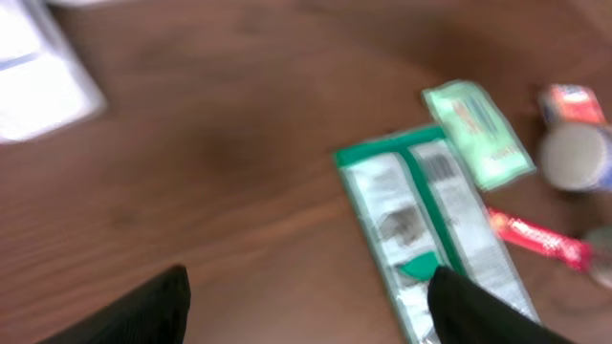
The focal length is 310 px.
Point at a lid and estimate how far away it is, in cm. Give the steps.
Pixel: (572, 153)
Opposite edges: (573, 123), (573, 189)
Apparent span = 189 - 123 = 66 px
Actual span: about 7.5 cm
Distance from the camera = focal length * actual span / apparent span = 310 * 7.5 / 66 = 35.2 cm
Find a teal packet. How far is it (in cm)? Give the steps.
Pixel: (464, 110)
Opposite edges: (447, 83), (509, 181)
Apparent span = sqrt((509 - 447)^2 + (181 - 83)^2) = 116 px
Actual span: about 13.6 cm
Distance from the camera = focal length * actual span / apparent span = 310 * 13.6 / 116 = 36.3 cm
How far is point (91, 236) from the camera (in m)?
0.27
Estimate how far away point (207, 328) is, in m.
0.26
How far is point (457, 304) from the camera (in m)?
0.08
